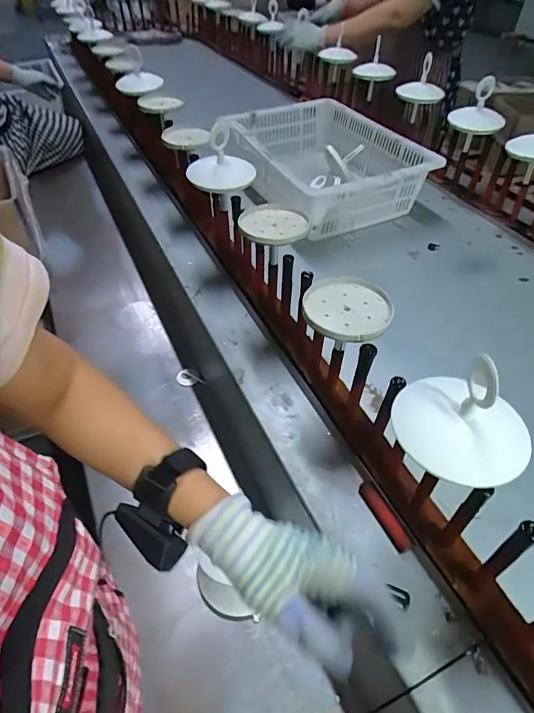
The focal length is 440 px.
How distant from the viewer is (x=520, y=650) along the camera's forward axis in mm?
430

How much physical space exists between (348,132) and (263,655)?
1136 millimetres

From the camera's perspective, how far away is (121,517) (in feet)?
1.304

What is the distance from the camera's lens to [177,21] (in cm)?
196.3

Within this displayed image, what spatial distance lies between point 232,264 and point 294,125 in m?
0.508

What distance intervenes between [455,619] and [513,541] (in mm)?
136

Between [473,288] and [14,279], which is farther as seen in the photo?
[473,288]

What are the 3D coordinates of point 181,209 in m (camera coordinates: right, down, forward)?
(-0.201, -0.346, 1.033)

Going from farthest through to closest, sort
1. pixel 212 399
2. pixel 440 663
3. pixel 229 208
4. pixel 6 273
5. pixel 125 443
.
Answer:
pixel 212 399 → pixel 229 208 → pixel 440 663 → pixel 125 443 → pixel 6 273

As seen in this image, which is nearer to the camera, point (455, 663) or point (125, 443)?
point (125, 443)

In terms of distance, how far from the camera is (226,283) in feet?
2.809

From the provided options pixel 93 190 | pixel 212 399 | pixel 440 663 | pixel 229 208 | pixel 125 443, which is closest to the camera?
pixel 125 443

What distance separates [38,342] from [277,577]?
10.59 inches

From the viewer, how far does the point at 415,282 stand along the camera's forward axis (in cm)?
94.2

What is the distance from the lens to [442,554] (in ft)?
1.645

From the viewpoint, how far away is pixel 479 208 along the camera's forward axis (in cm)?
106.8

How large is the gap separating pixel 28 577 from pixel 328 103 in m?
1.240

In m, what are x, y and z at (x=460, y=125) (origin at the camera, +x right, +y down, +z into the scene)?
(0.426, -0.507, 0.964)

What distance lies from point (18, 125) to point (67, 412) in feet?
4.651

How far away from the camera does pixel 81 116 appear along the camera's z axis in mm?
1495

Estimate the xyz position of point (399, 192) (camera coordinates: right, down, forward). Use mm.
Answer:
(295, -366, 979)

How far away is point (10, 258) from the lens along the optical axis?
11.46 inches
